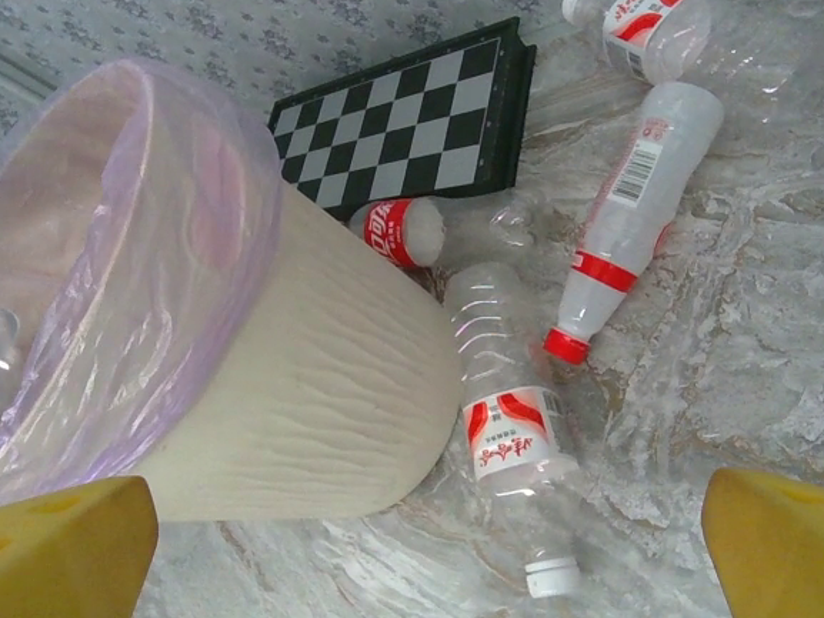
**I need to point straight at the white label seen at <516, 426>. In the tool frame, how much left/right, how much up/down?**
5.8 cm to the right; 15.6 cm down.

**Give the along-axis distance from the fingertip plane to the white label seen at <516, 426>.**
Around 21.2 cm.

